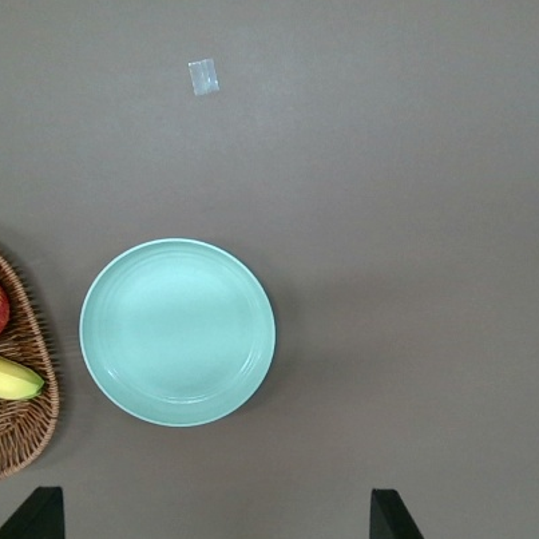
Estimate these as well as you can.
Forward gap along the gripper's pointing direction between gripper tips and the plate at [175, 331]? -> about 38.5 cm
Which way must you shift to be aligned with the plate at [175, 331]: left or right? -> left
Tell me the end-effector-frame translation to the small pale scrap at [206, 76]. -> 3.4 cm left, 25.1 cm up, 35.6 cm forward
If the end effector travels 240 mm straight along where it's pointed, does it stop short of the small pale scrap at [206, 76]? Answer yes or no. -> yes
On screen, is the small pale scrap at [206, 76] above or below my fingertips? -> above
